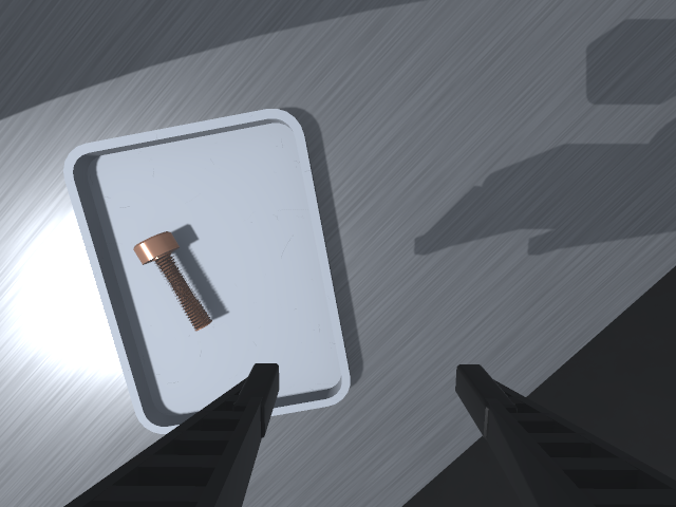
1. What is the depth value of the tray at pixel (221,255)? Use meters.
0.219 meters or so.
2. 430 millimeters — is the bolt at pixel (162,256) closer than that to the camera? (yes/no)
yes
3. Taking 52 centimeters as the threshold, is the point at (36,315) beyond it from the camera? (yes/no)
no
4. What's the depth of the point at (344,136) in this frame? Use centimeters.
21.1 centimeters, roughly.
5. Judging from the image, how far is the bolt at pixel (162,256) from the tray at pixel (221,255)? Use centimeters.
3.4 centimeters
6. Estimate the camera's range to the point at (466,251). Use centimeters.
About 22.3 centimeters from the camera.
